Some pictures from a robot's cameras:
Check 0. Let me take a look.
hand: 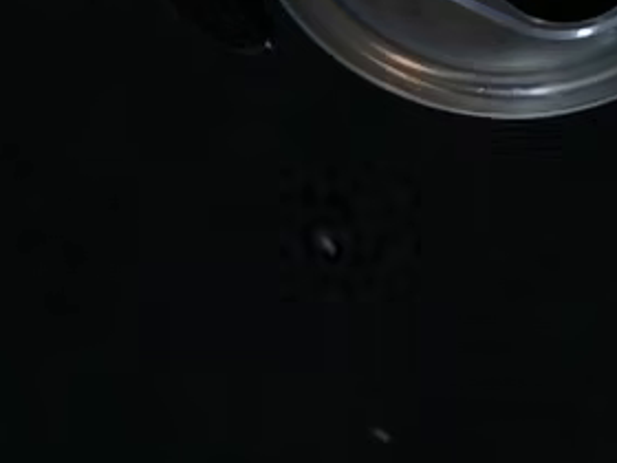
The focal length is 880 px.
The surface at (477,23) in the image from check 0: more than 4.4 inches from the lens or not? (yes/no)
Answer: no
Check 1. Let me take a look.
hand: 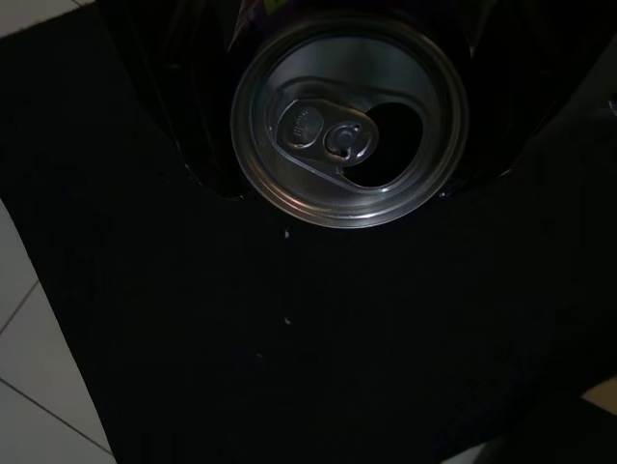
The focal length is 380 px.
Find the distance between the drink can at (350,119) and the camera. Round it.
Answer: The camera is 3 inches from the drink can at (350,119).
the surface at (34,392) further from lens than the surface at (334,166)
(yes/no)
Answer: yes
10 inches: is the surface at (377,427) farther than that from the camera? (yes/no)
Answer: yes
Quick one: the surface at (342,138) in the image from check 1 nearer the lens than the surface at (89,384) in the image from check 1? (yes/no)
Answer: yes
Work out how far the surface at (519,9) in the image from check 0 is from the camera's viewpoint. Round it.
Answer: About 3 inches.
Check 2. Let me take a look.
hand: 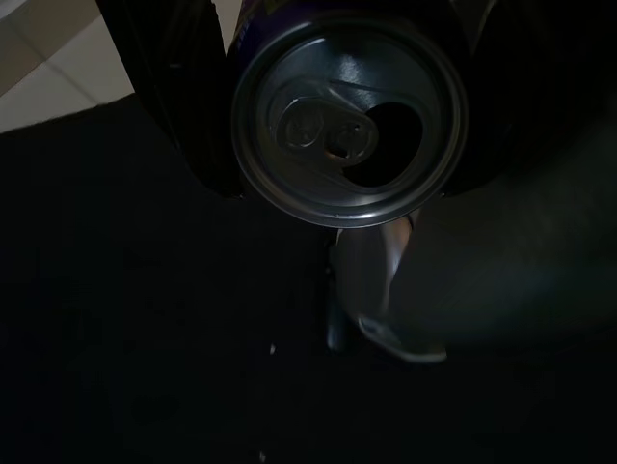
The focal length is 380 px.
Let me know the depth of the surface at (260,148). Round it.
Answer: It's about 3 inches away.
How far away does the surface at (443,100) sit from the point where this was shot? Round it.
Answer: About 3 inches from the camera.
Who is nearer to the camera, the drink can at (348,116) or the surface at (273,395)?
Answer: Looks like the drink can at (348,116).
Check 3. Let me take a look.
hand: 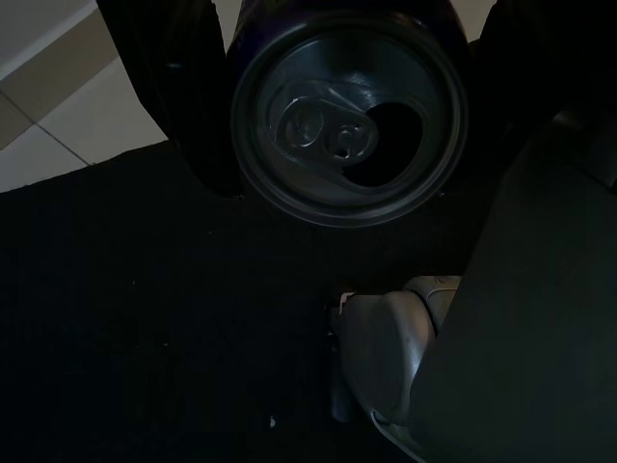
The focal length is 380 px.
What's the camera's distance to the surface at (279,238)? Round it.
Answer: About 23 inches.
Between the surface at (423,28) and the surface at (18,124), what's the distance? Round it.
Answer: It comes to 33 inches.
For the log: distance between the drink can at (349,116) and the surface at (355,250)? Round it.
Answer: Roughly 20 inches in a straight line.
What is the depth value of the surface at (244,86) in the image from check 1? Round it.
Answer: 3 inches, roughly.
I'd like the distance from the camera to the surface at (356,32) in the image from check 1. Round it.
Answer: Maybe 3 inches.
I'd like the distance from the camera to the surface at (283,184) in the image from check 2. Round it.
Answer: Roughly 4 inches from the viewpoint.
